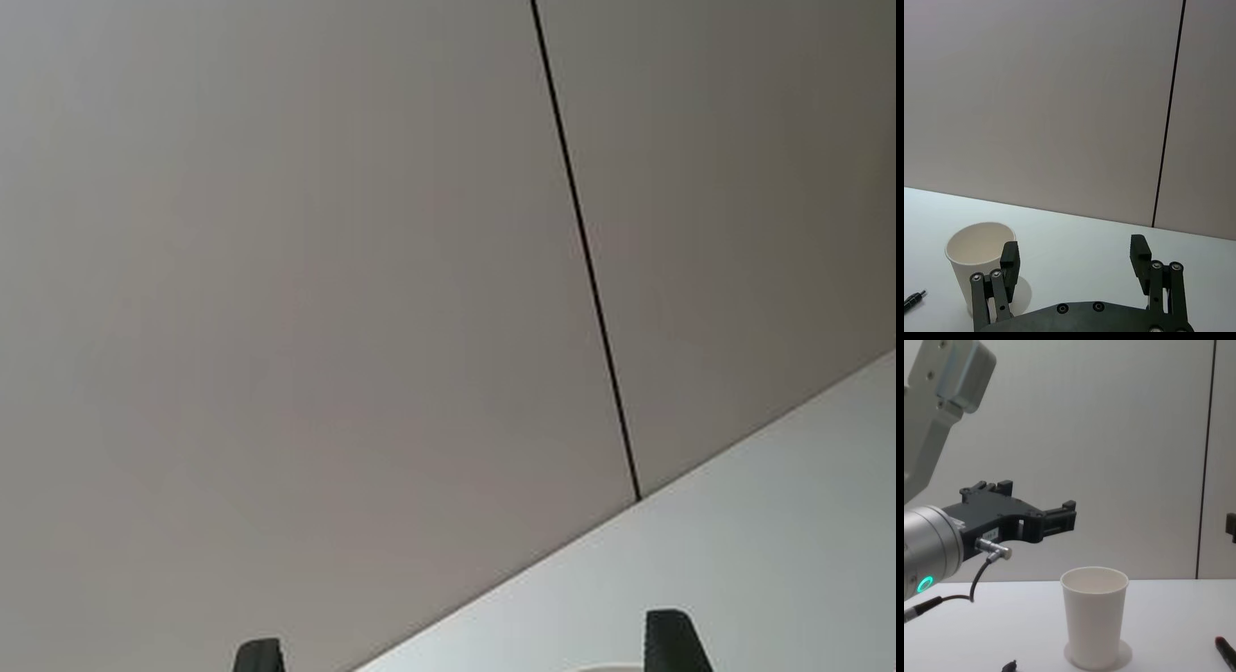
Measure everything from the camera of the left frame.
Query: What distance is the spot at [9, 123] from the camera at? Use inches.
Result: About 16.2in from the camera.
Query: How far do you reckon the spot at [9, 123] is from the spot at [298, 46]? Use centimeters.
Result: It comes to 15.0cm.
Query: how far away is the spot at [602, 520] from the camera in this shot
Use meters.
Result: That's 0.641m.
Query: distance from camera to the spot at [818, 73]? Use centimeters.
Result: I'd say 67.4cm.
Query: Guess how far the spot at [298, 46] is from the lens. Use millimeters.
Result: It's about 474mm away.
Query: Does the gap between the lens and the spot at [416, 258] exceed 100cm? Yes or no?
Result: No.
